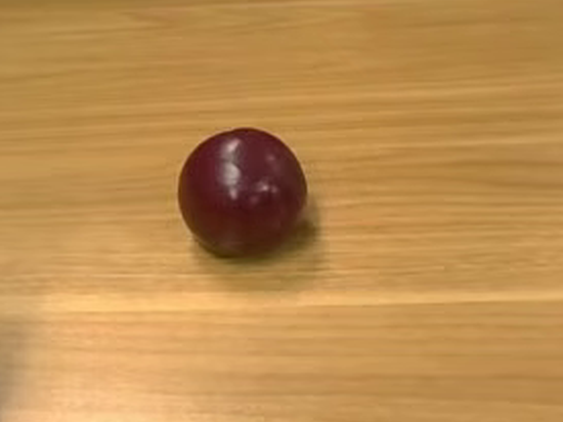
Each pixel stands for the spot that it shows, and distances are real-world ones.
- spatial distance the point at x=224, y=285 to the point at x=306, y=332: 41 millimeters
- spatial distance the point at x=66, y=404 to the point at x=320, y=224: 131 millimeters
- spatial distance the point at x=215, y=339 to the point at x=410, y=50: 252 millimeters
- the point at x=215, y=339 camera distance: 305 millimeters
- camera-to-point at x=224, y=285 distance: 327 millimeters
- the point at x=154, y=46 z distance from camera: 495 millimeters
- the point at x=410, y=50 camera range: 484 millimeters
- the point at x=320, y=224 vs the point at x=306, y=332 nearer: the point at x=306, y=332
